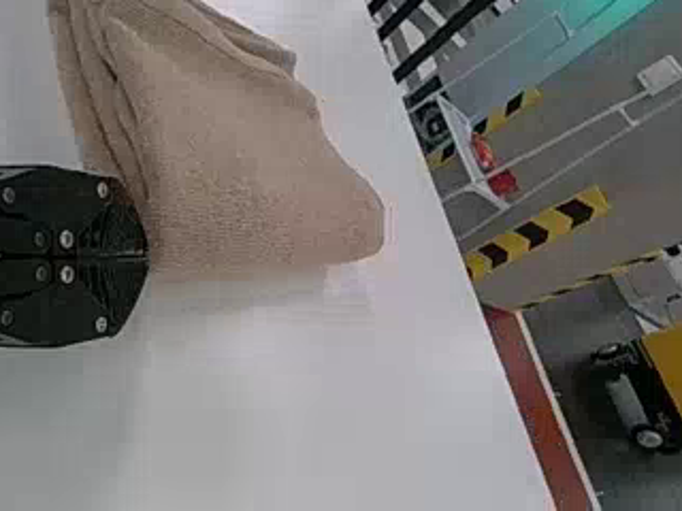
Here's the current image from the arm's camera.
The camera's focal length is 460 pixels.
Input: Need the farther of the spot at pixel (472, 341) and the spot at pixel (655, 348) from the camera.
Output: the spot at pixel (655, 348)
Input: Length of the straight line joining the spot at pixel (655, 348) and the spot at pixel (177, 305)?
Output: ~4.03m
Input: Depth check: which is nearer the camera, the spot at pixel (623, 463) or the spot at pixel (177, 305)?
Output: the spot at pixel (177, 305)
Input: At what distance from the camera does the spot at pixel (587, 477) appear?
Output: ~2.58m
Input: Give me the range from the camera to the spot at pixel (512, 128).
Output: ~2.30m
